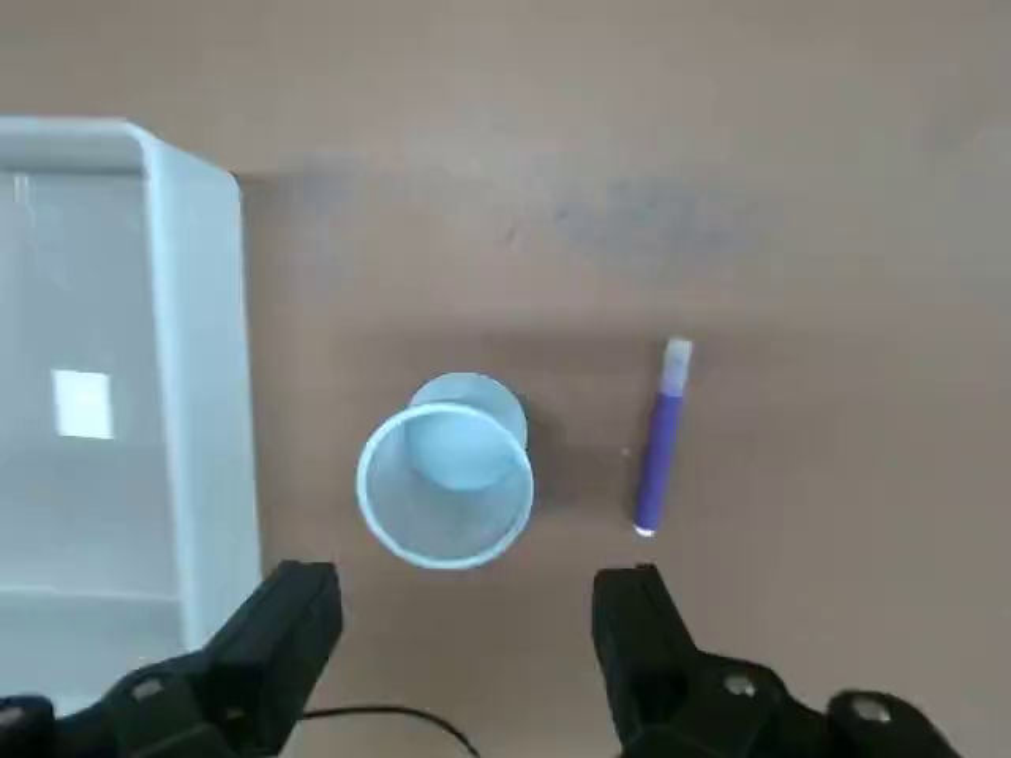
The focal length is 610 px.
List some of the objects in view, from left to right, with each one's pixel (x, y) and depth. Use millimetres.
- white plastic bin: [128, 518]; 424 mm
- light blue cup: [446, 482]; 403 mm
- purple marker: [657, 457]; 396 mm

